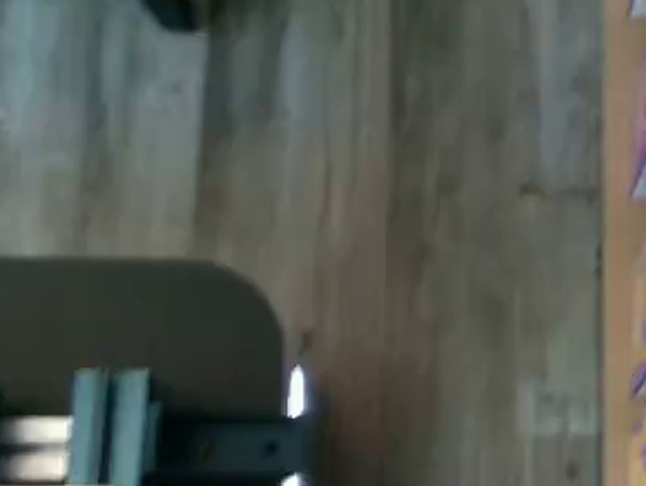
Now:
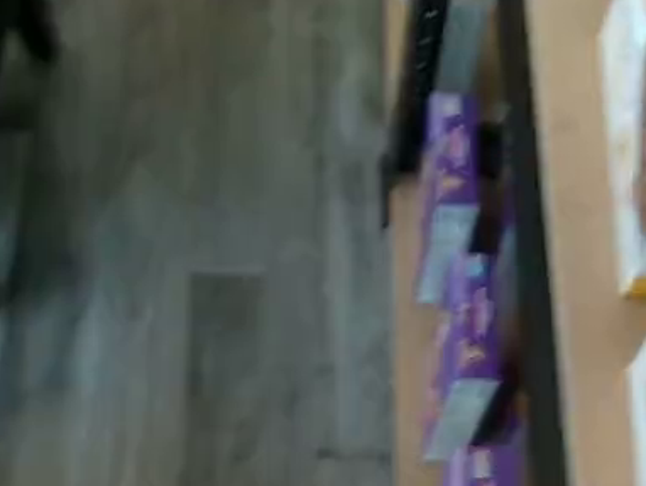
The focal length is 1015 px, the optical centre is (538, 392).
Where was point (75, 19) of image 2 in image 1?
out of view
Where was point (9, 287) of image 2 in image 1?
[211, 3]
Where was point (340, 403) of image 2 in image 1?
[545, 134]
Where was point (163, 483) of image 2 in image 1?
[371, 213]
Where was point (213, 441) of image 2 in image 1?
[418, 171]
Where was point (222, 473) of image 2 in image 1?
[427, 205]
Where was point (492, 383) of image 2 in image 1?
out of view
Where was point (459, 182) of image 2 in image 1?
out of view
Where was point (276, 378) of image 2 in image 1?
[479, 105]
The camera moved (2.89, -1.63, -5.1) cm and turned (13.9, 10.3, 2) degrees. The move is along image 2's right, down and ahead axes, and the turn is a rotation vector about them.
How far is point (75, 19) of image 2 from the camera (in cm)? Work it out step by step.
In image 1: out of view, so can't triangulate
Depth by eye ≈ 137.9 cm
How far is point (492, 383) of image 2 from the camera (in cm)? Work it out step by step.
In image 1: out of view, so can't triangulate
Depth by eye ≈ 94.3 cm
